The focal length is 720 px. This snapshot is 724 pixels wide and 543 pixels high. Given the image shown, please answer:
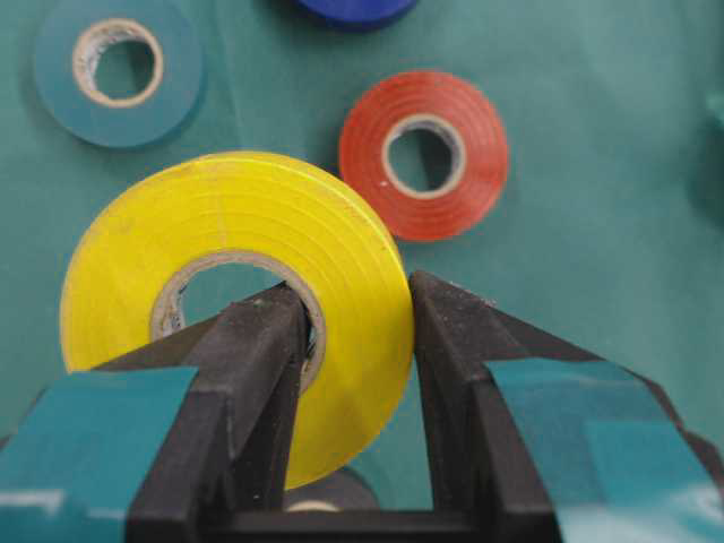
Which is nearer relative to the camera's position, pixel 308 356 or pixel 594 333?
pixel 308 356

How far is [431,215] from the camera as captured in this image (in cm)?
32.0

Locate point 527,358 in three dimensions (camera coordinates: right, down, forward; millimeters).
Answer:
(24, 13, 100)

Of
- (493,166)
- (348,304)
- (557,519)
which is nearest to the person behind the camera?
(557,519)

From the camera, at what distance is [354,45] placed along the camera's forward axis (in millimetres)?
337

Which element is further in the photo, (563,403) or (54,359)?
(54,359)

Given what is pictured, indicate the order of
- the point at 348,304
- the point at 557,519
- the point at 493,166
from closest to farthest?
the point at 557,519
the point at 348,304
the point at 493,166

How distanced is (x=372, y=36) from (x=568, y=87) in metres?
0.096

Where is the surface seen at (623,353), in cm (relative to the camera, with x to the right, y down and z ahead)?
(12.9, 4.2, 34.3)

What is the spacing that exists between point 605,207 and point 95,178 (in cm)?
24.0

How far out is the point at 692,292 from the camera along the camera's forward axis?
13.54 inches

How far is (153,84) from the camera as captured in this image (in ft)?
1.032

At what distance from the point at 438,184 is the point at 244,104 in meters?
0.098

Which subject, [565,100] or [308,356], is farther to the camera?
[565,100]

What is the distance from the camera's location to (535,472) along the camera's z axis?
0.236 feet

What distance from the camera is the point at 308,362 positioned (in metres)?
0.148

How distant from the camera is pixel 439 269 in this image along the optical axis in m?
0.339

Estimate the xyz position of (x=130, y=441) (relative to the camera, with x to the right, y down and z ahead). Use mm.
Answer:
(-23, 19, 76)

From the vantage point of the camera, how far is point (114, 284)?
139 millimetres

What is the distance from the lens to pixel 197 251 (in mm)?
139

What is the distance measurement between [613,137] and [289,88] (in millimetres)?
156

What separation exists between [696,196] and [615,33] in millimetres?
87
